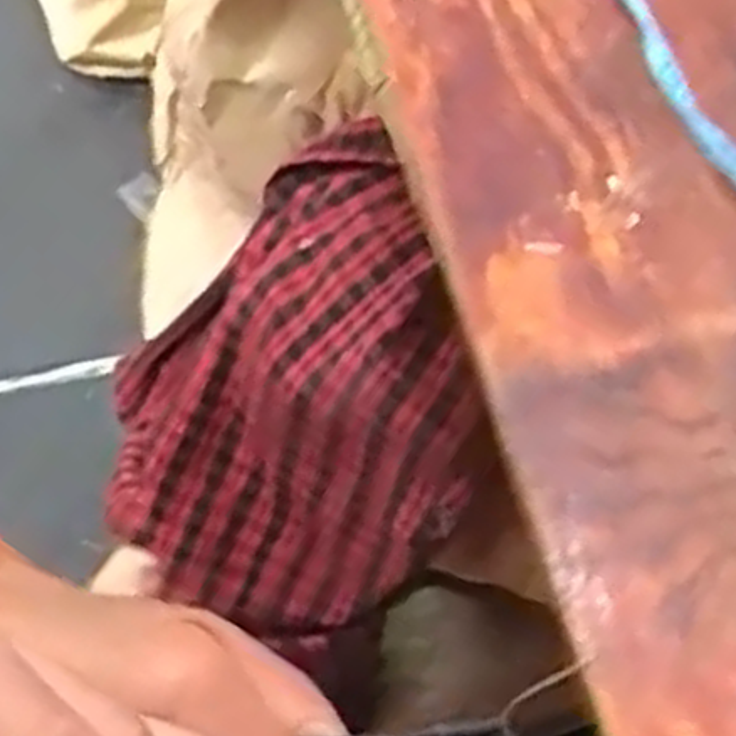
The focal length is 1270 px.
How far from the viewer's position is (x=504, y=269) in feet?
1.175

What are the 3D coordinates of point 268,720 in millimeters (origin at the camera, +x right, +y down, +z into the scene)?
(-21, 73, 264)

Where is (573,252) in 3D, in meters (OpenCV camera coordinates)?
(0.058, -0.032, 0.357)

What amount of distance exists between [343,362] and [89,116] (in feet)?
3.564

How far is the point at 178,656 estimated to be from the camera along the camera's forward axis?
0.260 metres

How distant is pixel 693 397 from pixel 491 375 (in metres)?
0.053

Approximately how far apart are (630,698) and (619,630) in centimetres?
1.6

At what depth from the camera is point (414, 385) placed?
0.632 meters

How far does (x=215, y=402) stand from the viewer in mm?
731

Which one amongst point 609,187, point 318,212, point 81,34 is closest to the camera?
point 609,187

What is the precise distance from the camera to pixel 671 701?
0.280 meters

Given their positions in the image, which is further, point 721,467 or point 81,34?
point 81,34

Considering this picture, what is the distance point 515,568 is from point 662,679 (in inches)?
17.36

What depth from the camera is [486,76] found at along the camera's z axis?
40.0 cm

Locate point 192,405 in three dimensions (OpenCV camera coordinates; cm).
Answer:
(-9.8, 2.2, 73.3)

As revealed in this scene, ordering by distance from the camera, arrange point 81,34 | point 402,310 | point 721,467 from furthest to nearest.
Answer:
point 81,34 > point 402,310 > point 721,467

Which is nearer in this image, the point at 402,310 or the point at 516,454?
the point at 516,454

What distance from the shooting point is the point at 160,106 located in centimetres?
132.6

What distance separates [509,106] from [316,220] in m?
0.337

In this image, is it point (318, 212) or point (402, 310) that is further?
point (318, 212)

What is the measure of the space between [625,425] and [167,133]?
1070 mm

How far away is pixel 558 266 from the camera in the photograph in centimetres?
35.6

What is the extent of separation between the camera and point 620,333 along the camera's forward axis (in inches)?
13.37
